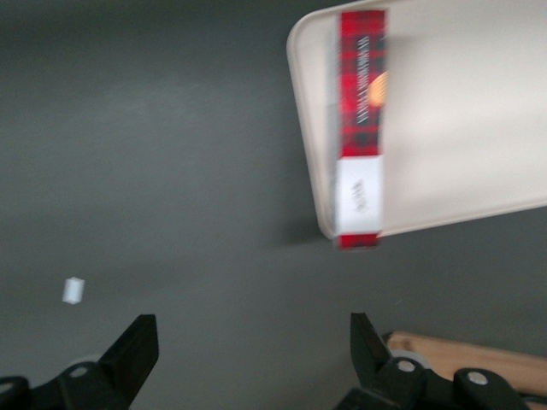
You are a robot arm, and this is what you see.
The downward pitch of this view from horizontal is 75°.
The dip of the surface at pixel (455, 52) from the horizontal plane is 0°.
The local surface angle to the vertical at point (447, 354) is 53°.
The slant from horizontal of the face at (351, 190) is 13°.
